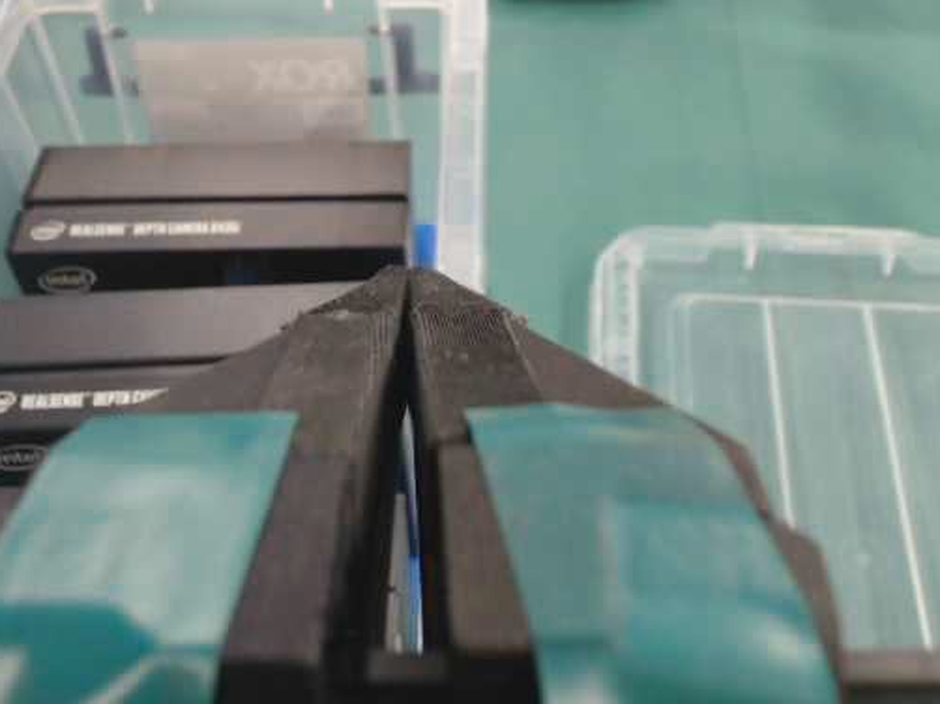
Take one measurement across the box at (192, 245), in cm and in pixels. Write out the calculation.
Actual size: about 13.9 cm
Edges: (9, 251), (406, 238)
Apparent size = sqrt((406 - 9)^2 + (251 - 238)^2) = 397 px
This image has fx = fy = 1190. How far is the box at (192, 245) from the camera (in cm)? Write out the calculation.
Depth = focal length * actual size / apparent size = 1190 * 13.9 / 397 = 41.7 cm
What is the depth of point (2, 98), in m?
0.434
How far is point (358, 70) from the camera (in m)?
0.469
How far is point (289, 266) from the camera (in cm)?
41.9
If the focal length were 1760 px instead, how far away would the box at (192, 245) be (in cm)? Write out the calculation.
Depth = focal length * actual size / apparent size = 1760 * 13.9 / 397 = 61.6 cm
